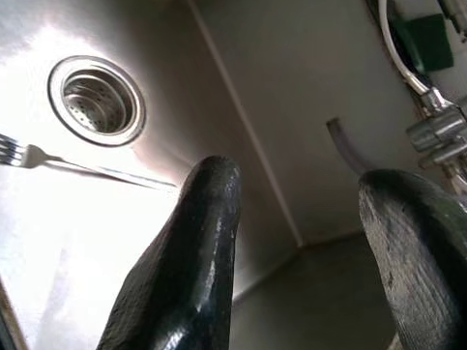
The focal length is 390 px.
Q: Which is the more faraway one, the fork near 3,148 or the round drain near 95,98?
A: The round drain.
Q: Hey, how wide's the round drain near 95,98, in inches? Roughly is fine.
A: 4 in.
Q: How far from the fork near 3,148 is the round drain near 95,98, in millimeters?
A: 126 mm.
